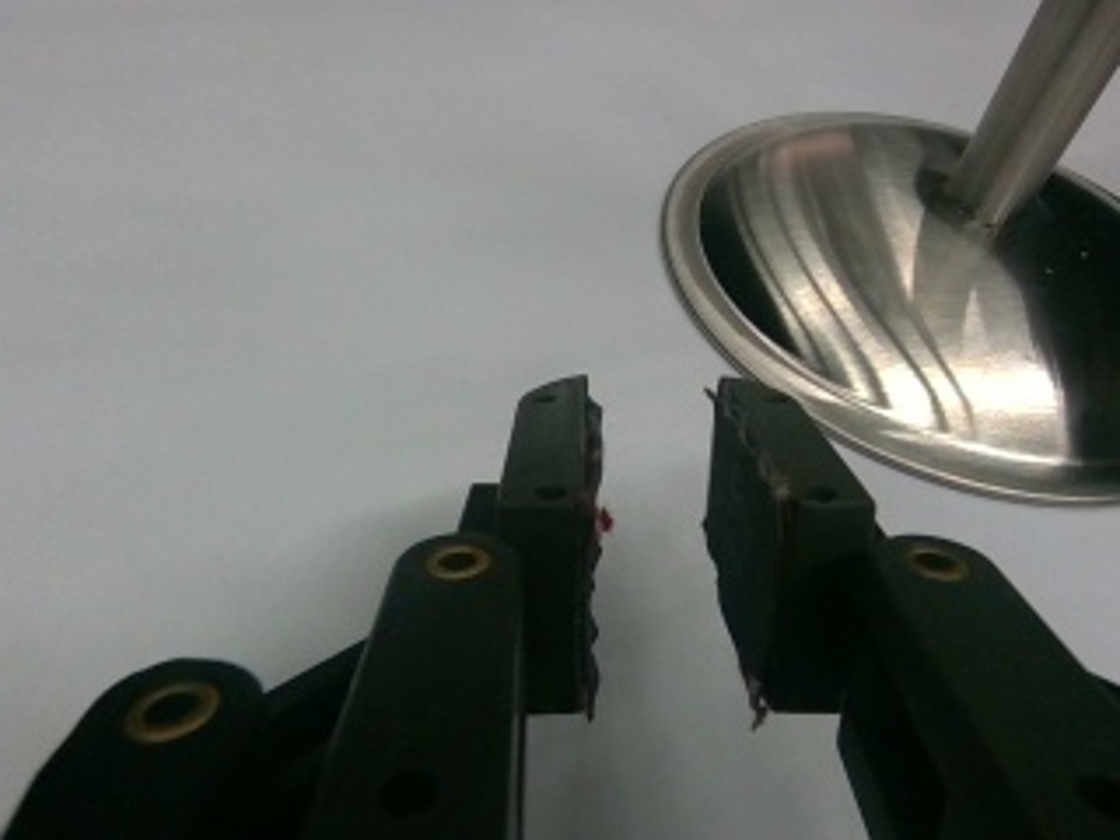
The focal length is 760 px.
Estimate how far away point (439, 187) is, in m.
0.198
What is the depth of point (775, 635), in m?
0.076
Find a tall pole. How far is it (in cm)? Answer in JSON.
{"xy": [1048, 89], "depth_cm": 15.2}
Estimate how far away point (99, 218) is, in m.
0.178
